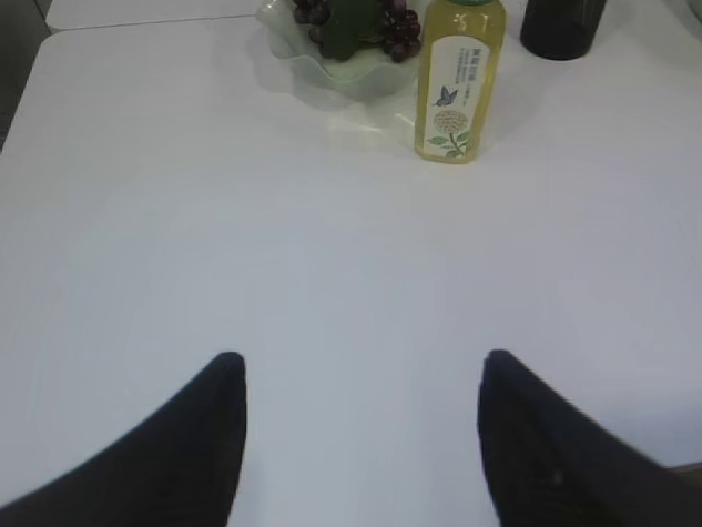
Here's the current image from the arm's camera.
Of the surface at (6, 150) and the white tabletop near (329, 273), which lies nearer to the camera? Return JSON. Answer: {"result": "white tabletop near (329, 273)"}
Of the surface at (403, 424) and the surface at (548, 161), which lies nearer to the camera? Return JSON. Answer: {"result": "surface at (403, 424)"}
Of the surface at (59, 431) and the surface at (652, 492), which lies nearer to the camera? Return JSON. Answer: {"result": "surface at (652, 492)"}
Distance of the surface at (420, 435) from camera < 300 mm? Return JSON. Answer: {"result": false}
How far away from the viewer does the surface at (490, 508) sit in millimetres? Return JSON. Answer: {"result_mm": 329}
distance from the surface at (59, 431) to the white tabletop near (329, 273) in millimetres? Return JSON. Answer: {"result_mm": 212}
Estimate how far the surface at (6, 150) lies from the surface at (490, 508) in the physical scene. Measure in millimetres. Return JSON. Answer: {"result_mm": 519}
